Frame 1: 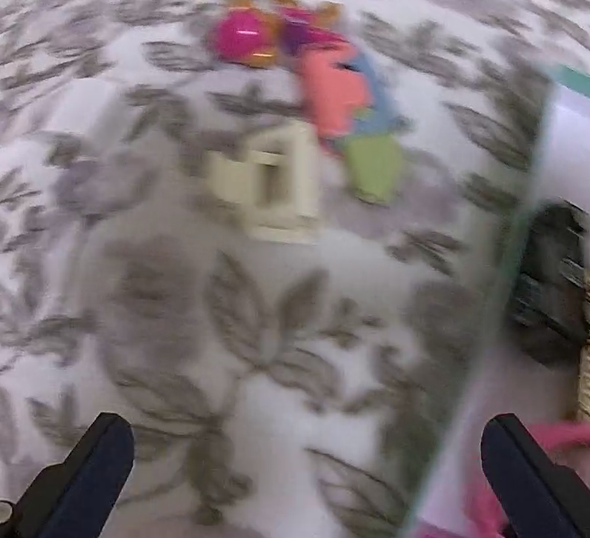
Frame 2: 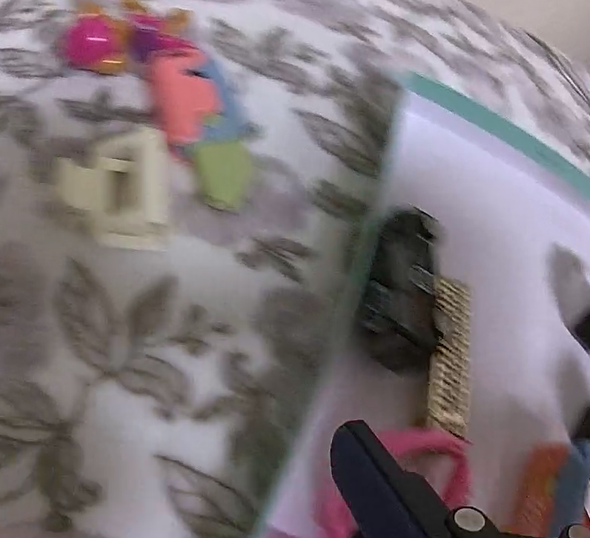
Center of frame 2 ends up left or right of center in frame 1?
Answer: right
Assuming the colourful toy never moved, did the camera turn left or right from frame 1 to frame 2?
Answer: right
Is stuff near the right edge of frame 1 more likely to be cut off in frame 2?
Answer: no
